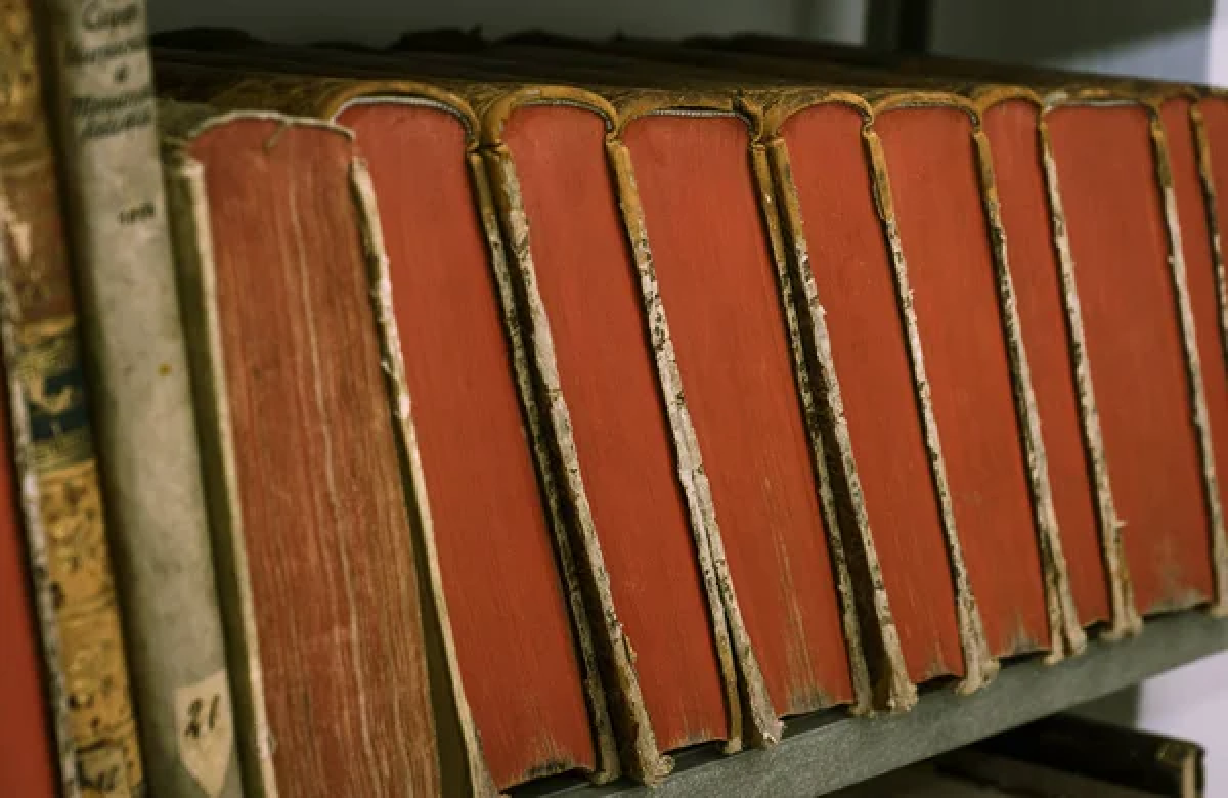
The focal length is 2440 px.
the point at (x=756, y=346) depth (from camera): 91.1 centimeters
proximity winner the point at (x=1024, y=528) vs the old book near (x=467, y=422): the old book near (x=467, y=422)
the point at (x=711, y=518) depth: 89.0 centimeters
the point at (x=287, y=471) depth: 76.6 centimeters
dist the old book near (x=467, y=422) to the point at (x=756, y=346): 13.3 centimeters
